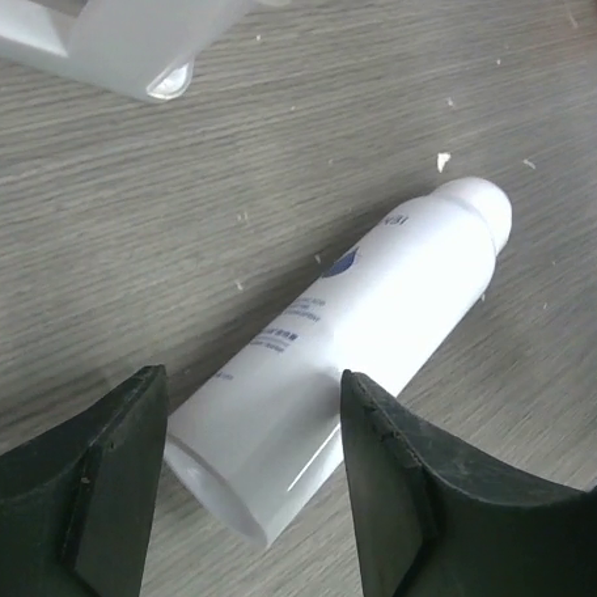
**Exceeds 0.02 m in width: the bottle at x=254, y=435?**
yes

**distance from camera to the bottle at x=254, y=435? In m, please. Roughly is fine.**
0.14 m

